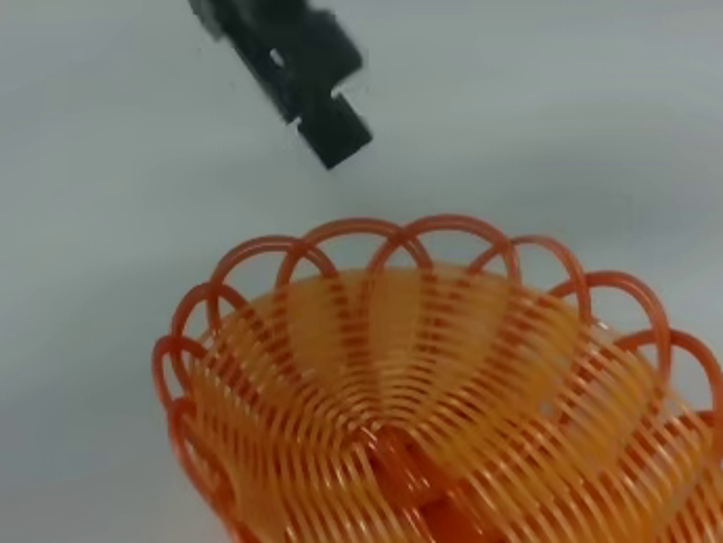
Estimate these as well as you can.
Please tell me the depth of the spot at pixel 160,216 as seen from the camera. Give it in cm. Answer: 46.1
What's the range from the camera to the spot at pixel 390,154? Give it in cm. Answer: 49.7
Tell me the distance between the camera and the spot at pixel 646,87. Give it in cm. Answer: 54.0
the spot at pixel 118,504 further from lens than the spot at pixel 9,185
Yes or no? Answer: No.
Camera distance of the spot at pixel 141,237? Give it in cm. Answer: 44.6
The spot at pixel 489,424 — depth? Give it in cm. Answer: 32.2
